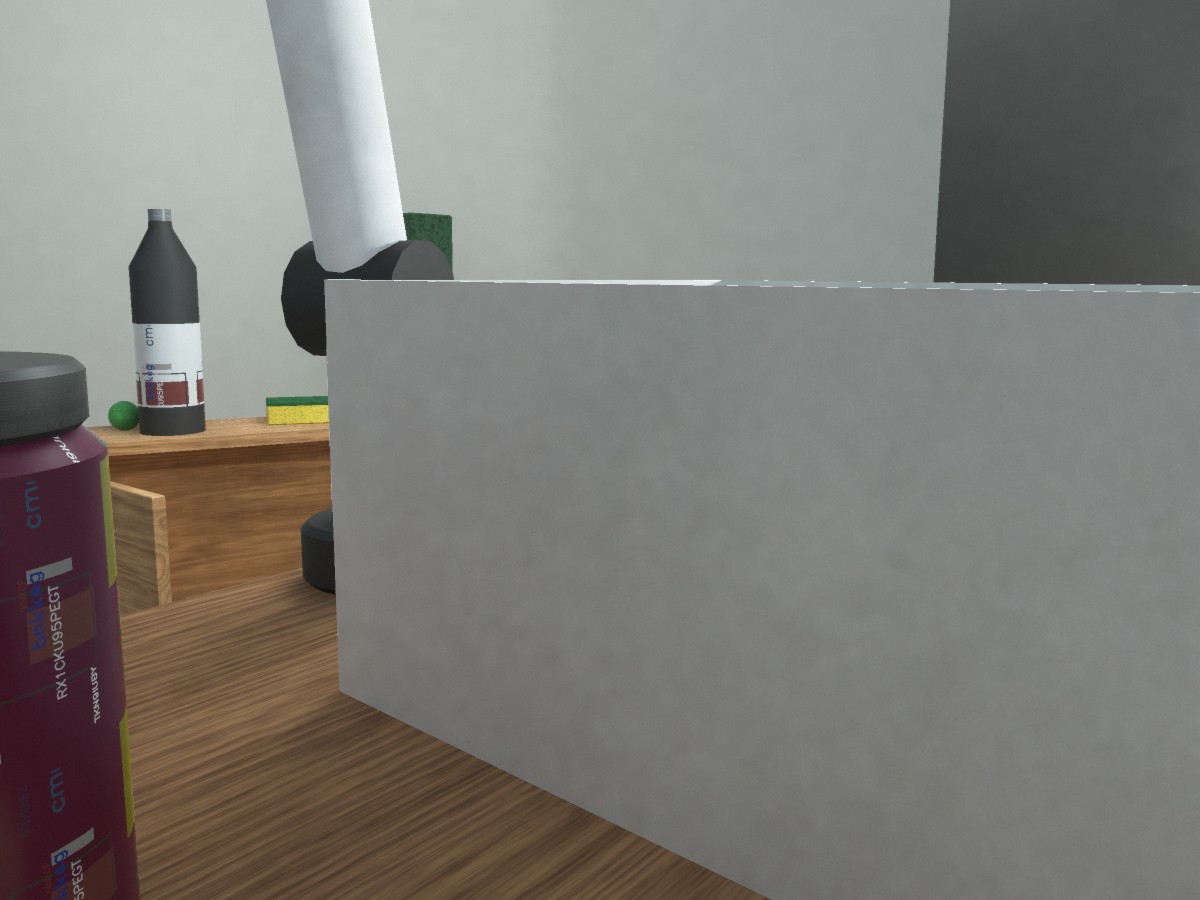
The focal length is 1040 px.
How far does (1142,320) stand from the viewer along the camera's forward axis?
0.210m

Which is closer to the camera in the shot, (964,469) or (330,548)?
(964,469)

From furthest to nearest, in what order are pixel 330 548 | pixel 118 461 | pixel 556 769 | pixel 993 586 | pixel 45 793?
pixel 118 461 → pixel 330 548 → pixel 556 769 → pixel 993 586 → pixel 45 793

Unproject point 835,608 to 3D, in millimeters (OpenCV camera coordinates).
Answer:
(60, 41, 266)

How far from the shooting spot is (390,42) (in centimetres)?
278.3

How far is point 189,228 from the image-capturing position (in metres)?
2.606

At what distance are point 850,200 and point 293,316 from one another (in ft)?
11.029

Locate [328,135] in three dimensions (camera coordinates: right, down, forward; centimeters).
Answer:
(-13.5, -15.6, 51.7)

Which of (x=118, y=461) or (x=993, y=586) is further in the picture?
(x=118, y=461)

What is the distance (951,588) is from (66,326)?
104.78 inches

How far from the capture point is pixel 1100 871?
0.749ft

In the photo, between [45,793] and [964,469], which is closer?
[45,793]

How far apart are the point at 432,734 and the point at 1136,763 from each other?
251mm

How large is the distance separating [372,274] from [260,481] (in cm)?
121.0

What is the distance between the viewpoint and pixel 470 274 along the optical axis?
299.3 centimetres

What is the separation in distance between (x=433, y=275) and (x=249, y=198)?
2317mm

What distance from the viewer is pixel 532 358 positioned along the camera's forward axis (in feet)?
1.089

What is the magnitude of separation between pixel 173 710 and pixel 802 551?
276 mm

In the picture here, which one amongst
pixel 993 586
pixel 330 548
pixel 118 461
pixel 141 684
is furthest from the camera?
pixel 118 461

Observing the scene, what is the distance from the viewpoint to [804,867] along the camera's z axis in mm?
283

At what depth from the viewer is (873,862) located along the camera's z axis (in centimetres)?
26.8

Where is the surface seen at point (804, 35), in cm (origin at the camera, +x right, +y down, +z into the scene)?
(67.9, -137.6, 344.8)

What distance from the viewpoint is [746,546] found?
28.3cm
